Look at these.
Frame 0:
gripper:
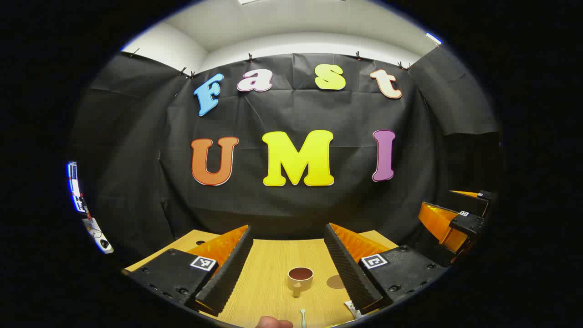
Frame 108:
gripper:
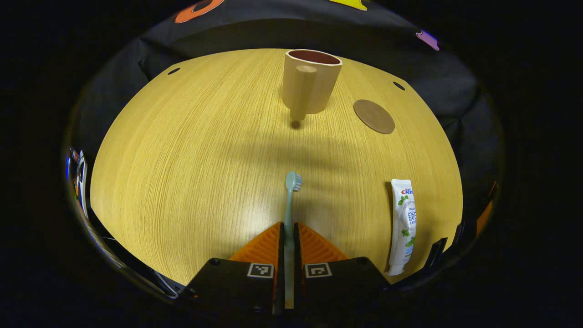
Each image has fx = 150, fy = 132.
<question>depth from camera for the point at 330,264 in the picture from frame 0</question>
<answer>43.2 cm, roughly.</answer>
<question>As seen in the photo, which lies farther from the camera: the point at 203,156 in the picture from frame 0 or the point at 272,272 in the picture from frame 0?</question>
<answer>Looks like the point at 203,156 in the picture from frame 0.</answer>
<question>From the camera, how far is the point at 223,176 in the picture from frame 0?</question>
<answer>Approximately 66.8 cm.</answer>
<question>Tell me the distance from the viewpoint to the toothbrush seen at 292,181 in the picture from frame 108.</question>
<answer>15.7 cm.</answer>
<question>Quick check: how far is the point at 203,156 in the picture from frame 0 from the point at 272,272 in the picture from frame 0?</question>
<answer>68.9 cm or so.</answer>
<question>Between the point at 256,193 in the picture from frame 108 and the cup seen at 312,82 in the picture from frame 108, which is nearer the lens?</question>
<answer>The cup seen at 312,82 in the picture from frame 108, by the look of it.</answer>
